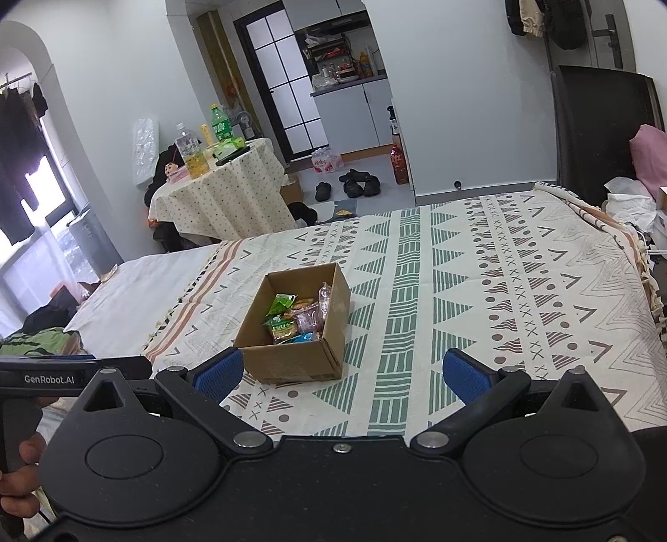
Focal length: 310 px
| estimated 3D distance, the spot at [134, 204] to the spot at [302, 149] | 2.20 metres. |
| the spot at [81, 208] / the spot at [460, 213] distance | 3.08 metres. |
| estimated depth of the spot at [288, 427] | 0.42 metres. |
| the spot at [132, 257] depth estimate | 1.65 metres. |
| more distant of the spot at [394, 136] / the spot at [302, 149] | The spot at [302, 149]. |
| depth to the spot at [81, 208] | 2.09 metres. |
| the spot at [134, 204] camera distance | 1.58 metres. |
